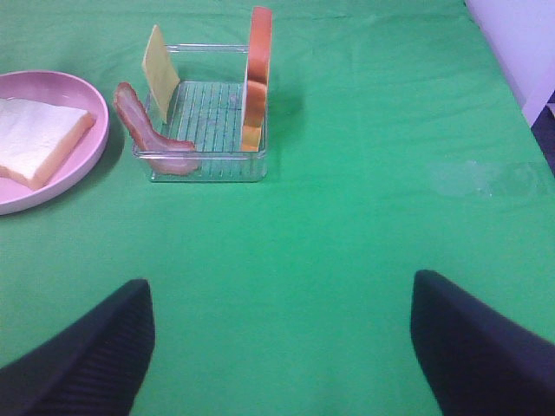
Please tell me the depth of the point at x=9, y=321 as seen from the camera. Its depth is about 14.2 inches.
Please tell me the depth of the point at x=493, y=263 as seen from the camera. Its depth is about 15.8 inches.
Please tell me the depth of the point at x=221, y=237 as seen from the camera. Its depth is about 16.4 inches.
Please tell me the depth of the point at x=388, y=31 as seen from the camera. Its depth is about 25.5 inches.
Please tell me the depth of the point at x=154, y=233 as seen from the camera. Its depth is about 16.4 inches.
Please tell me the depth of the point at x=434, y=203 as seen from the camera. Its depth is about 17.5 inches.
